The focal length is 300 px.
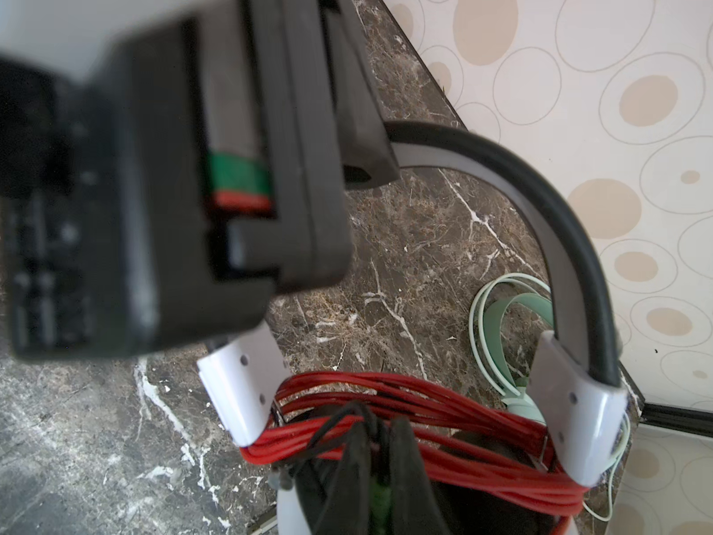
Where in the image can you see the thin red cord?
[463, 417]

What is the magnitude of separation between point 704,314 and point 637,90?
1.139 ft

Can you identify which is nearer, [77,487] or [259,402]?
[259,402]

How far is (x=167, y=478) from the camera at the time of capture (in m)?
0.285

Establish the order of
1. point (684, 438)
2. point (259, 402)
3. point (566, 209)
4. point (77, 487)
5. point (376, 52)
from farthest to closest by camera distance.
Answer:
1. point (684, 438)
2. point (376, 52)
3. point (77, 487)
4. point (259, 402)
5. point (566, 209)

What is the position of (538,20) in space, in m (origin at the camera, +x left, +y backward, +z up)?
(-0.253, -0.389, 0.319)

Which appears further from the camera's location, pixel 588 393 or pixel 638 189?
pixel 638 189

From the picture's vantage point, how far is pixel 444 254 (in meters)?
0.444

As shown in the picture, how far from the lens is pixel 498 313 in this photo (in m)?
0.413

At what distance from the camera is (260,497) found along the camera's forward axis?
30.5 cm

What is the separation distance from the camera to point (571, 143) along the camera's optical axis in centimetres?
44.0

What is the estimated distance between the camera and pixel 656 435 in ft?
1.827

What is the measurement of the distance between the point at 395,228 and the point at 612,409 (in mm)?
347

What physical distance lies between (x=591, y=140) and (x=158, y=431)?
2.073ft

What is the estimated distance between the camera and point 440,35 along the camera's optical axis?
49.3 cm

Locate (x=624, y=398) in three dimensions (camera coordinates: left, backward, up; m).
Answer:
(-0.085, -0.088, -0.039)

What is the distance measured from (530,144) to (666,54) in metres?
0.184

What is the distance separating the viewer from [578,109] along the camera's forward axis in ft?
1.347
